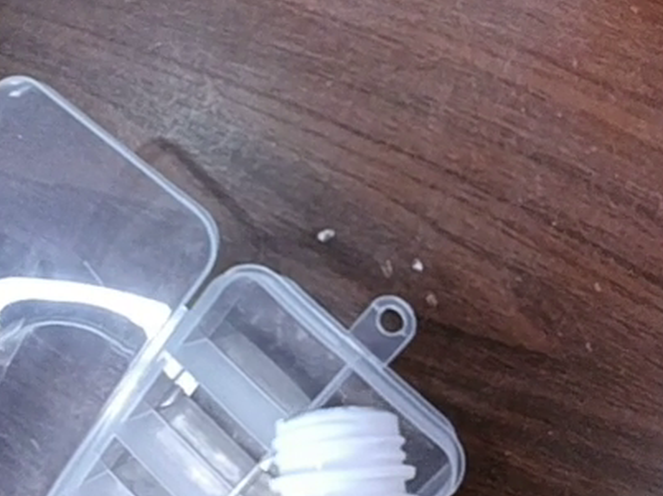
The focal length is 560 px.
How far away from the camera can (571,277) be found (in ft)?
0.37

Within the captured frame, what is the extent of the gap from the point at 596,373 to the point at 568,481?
0.085 ft

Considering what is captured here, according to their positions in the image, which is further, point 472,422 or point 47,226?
point 47,226

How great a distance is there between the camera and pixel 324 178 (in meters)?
0.13

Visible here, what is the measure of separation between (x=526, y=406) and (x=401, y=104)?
0.07 m

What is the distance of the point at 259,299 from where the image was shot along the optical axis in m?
0.13

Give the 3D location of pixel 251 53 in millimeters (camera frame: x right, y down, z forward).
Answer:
(-20, -48, 132)

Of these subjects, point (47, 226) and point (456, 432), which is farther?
point (47, 226)

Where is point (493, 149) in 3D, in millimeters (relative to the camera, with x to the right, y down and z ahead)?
(35, -22, 118)

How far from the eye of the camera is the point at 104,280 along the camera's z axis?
13.9cm

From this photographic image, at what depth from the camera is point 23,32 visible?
5.97 inches

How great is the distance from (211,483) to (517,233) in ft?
0.31

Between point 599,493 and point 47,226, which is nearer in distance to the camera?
point 599,493

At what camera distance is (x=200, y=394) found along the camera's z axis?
13.1 cm

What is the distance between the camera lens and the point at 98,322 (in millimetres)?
139

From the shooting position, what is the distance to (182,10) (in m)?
0.14

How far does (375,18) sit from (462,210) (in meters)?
0.05

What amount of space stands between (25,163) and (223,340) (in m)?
0.08

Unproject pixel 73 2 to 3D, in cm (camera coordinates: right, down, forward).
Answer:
(-7.8, -7.6, 14.7)

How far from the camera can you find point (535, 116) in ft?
0.38

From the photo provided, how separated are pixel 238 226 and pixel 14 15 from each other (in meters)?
0.11
